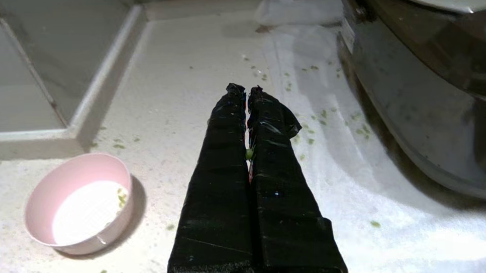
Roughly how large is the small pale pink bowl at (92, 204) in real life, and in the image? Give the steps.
Actual size ≈ 12.1 cm
Edges: (27, 204), (132, 204)
Size in the image = 132 - 27 = 105 px
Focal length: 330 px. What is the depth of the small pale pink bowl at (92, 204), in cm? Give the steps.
Distance = focal length · actual size / size in the image = 330 · 12.1 / 105 = 38.0 cm
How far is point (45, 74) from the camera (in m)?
0.41
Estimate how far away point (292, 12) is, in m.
0.64
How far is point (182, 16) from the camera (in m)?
0.74
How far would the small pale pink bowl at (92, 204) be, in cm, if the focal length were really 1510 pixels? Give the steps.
Distance = focal length · actual size / size in the image = 1510 · 12.1 / 105 = 174.0 cm
